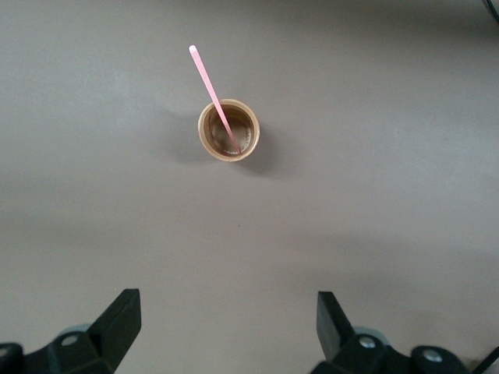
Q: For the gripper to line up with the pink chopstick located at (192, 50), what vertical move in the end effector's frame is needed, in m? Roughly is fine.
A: up by 0.18
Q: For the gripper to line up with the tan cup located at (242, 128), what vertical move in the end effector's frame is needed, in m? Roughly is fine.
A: up by 0.12
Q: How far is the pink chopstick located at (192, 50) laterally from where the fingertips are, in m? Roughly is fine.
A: left by 0.05
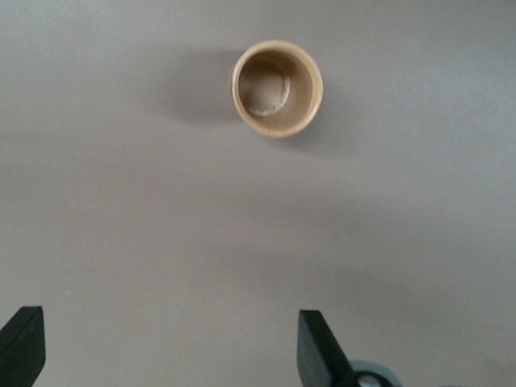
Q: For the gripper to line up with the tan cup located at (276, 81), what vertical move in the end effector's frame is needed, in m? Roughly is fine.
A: up by 0.11
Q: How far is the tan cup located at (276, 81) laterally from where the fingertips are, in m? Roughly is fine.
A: right by 0.10
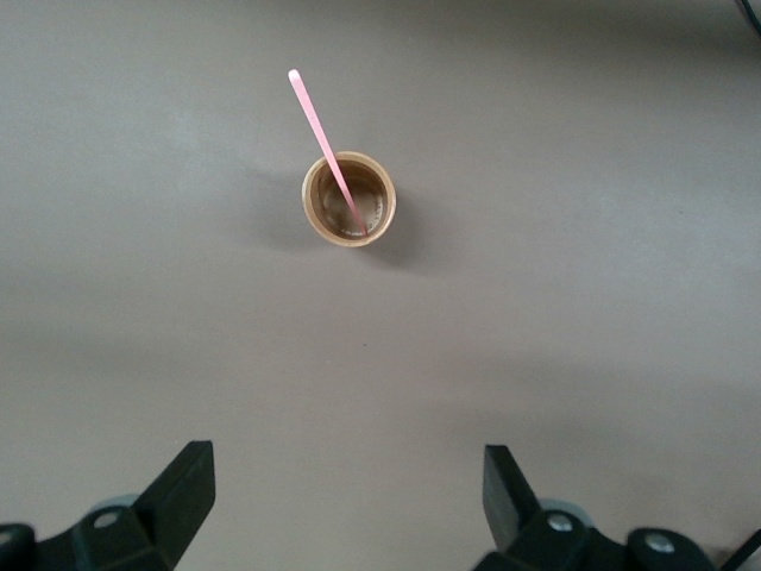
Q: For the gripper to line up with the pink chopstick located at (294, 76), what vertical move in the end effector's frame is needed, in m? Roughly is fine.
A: up by 0.18
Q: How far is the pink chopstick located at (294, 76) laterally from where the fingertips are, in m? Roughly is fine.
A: left by 0.05
